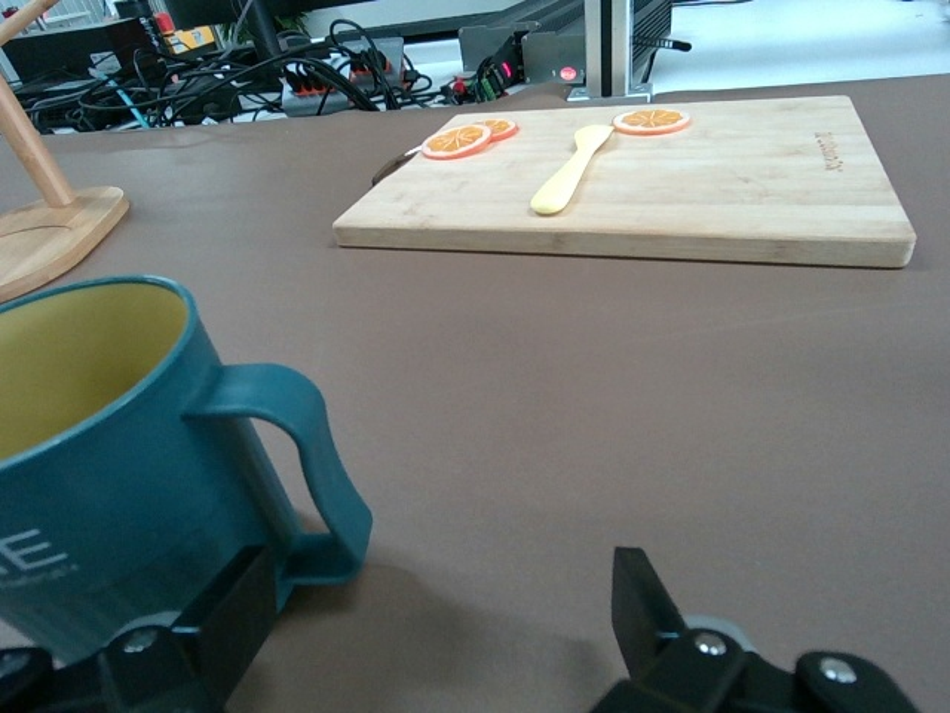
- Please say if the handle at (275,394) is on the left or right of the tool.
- Left, judging by the image.
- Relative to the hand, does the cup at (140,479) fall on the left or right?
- Looks like left.
